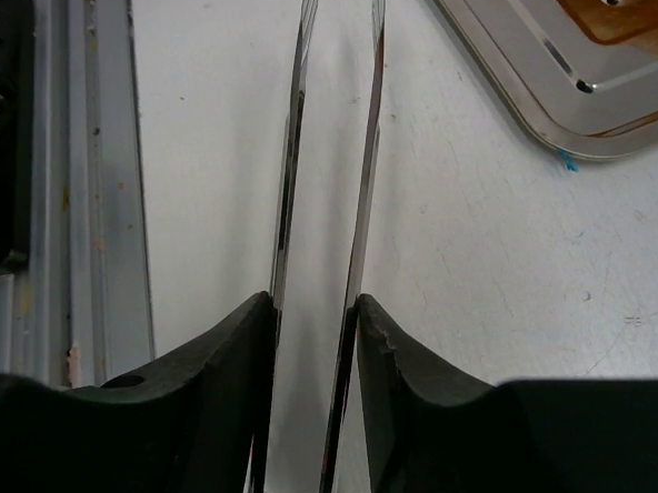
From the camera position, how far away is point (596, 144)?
202mm

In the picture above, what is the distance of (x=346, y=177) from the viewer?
216mm

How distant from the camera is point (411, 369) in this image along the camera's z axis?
0.275 feet

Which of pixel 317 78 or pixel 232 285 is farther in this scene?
pixel 317 78

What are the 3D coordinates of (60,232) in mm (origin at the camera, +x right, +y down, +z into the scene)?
(-145, -8, 234)

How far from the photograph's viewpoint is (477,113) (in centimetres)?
22.3

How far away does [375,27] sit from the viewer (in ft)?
0.823

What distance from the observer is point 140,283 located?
0.217 meters

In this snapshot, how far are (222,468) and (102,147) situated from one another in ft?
0.752

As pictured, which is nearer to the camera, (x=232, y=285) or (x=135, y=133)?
(x=232, y=285)

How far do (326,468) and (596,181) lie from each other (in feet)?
0.579

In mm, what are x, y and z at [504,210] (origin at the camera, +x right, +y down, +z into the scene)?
(82, -17, 202)

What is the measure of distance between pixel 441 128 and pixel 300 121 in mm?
73

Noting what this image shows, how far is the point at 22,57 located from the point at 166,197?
0.138 metres

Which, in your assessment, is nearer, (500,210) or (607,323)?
(607,323)

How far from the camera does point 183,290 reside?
20.2 cm

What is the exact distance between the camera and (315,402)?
0.179 m

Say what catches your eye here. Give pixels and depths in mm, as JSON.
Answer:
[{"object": "metal rail", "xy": [85, 184], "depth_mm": 248}]
